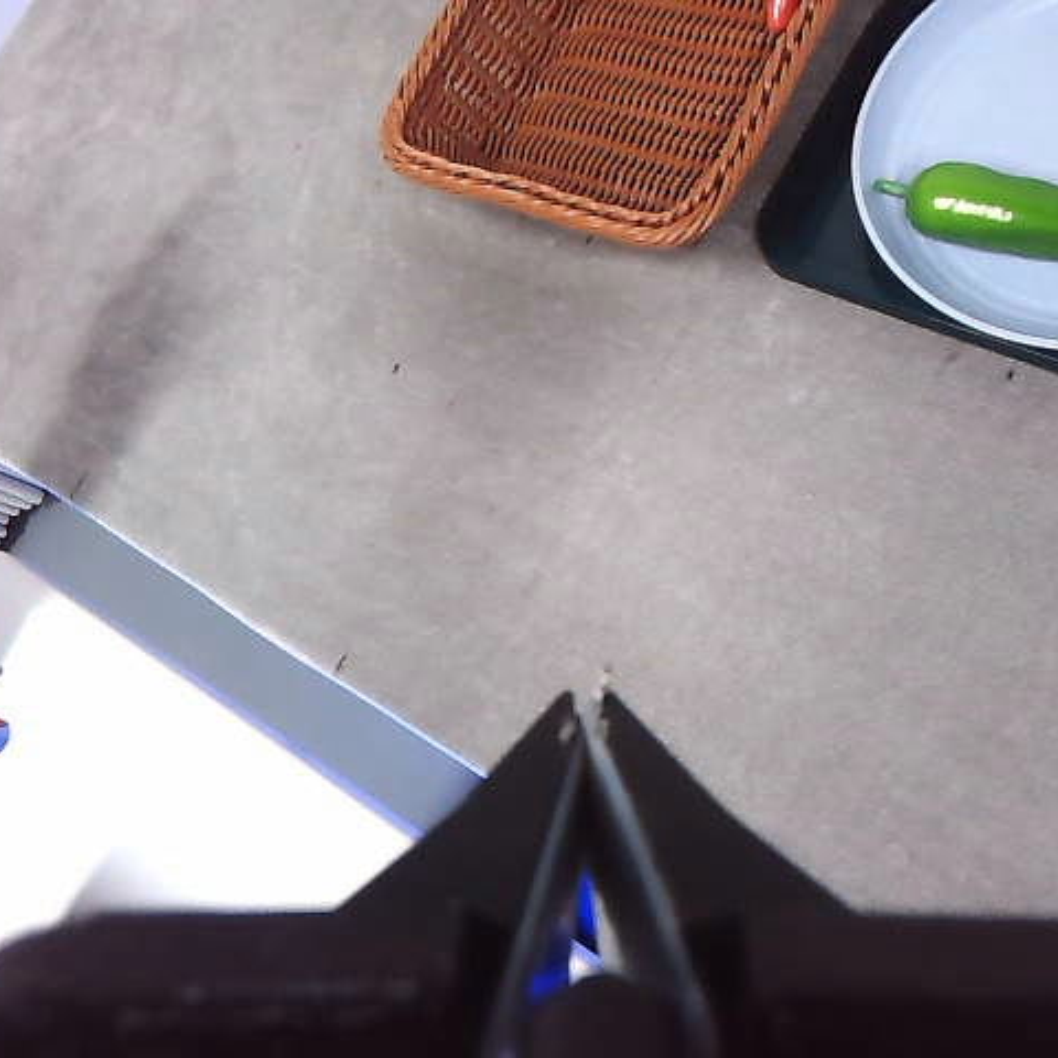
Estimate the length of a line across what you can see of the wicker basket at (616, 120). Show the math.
True span ≈ 18.3 cm
Edge pixels: (384, 123), (772, 123)
Span in the image = 772 − 384 = 388 px
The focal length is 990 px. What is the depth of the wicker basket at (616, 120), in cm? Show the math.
Distance from the camera = focal length × true span / span in the image = 990 × 18.3 / 388 = 46.7 cm
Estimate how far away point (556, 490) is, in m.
0.468
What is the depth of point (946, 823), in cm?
36.8
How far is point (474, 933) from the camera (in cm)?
6.2
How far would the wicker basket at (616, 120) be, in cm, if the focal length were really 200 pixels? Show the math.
Distance from the camera = focal length × true span / span in the image = 200 × 18.3 / 388 = 9.4 cm
